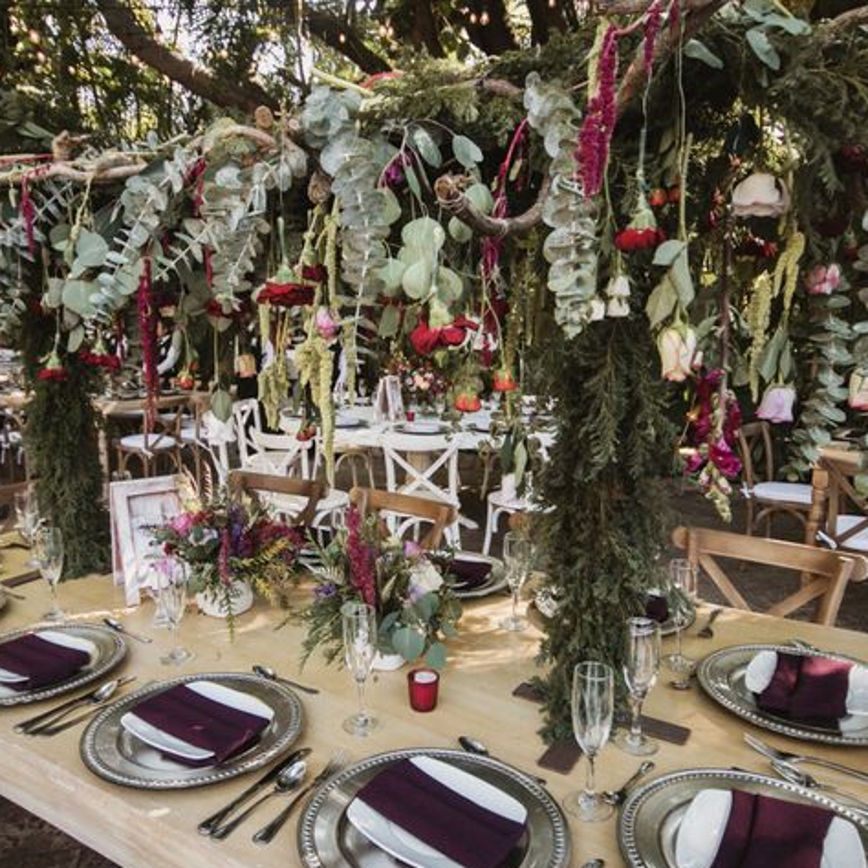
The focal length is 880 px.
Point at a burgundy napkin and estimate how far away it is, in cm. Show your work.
Pixel: (200, 724)
Edges: (136, 705), (257, 740)
Size in pixels = √((257 - 136)² + (740 - 705)²) = 126 px
Actual size ≈ 17.5 cm
Depth = focal length × actual size / size in pixels = 880 × 17.5 / 126 = 122.2 cm
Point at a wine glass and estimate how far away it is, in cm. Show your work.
Pixel: (592, 731)
Edges: (588, 819), (592, 661)
Size in pixels = √((592 - 588)² + (819 - 661)²) = 158 px
Actual size ≈ 19.5 cm
Depth = focal length × actual size / size in pixels = 880 × 19.5 / 158 = 108.6 cm
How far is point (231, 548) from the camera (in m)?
1.636
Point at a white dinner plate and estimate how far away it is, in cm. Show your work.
Pixel: (178, 742)
Edges: (138, 738), (257, 698)
Size in pixels = √((257 - 138)² + (738 - 698)²) = 126 px
Actual size ≈ 17.2 cm
Depth = focal length × actual size / size in pixels = 880 × 17.2 / 126 = 120.1 cm
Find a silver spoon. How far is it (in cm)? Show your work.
Pixel: (279, 786)
Edges: (213, 837), (308, 764)
Size in pixels = √((308 - 213)² + (837 - 764)²) = 120 px
Actual size ≈ 15.5 cm
Depth = focal length × actual size / size in pixels = 880 × 15.5 / 120 = 113.7 cm
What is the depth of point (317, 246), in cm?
103.8
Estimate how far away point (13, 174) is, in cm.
131.1
